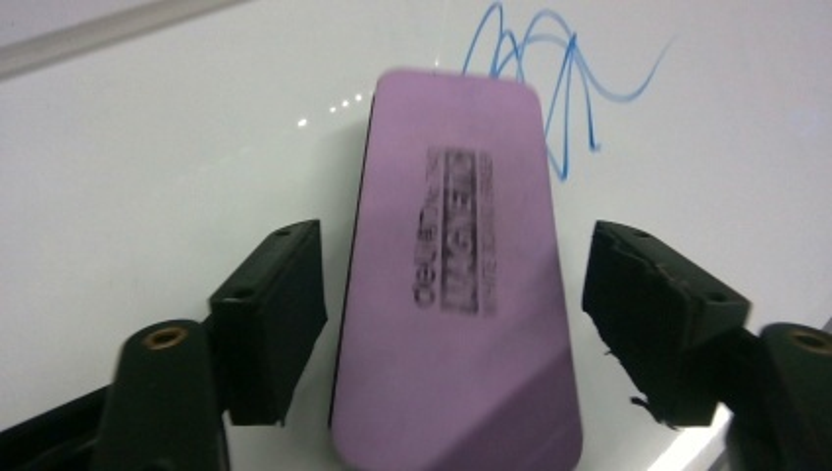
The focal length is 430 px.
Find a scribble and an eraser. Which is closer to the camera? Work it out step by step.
Scribble: pixel (570, 52), depth: about 18.8 cm
Eraser: pixel (456, 314), depth: about 8.2 cm
Comparison: 8.2 < 18.8
Closer: eraser
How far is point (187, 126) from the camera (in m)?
0.152
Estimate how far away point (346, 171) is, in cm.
14.8
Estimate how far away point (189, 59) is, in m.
0.167
